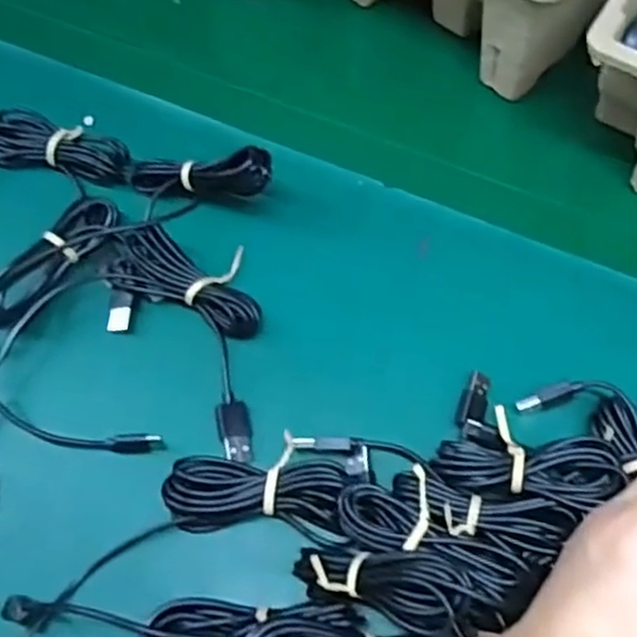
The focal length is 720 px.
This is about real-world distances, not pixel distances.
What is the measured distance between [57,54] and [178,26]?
0.283ft

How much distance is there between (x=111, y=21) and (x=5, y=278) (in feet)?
0.833

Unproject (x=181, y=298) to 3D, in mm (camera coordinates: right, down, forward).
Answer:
(-73, -13, 421)

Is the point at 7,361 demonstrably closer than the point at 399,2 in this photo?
Yes

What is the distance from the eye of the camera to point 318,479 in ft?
1.194

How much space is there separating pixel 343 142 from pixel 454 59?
0.108 meters

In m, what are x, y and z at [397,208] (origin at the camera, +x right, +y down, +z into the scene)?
(0.051, -0.070, 0.446)

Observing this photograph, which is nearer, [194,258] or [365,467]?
[365,467]

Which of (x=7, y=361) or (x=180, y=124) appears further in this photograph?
(x=180, y=124)

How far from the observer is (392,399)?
0.438 meters

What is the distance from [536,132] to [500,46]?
0.276 ft

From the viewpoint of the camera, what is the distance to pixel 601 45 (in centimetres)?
35.9

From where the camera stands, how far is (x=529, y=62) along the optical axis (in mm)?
440

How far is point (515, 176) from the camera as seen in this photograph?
1.729ft

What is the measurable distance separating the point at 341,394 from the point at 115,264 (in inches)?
5.78

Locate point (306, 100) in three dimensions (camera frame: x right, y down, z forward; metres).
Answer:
(-0.007, -0.171, 0.559)

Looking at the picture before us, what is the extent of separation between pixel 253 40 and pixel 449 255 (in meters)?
0.242

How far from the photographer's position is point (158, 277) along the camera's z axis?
420mm

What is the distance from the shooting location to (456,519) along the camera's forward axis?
1.091 ft

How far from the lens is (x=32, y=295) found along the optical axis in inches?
16.42

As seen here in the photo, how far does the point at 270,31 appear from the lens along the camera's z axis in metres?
0.548

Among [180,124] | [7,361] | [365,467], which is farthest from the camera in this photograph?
[180,124]

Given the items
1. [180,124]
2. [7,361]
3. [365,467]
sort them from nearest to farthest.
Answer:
[365,467]
[7,361]
[180,124]
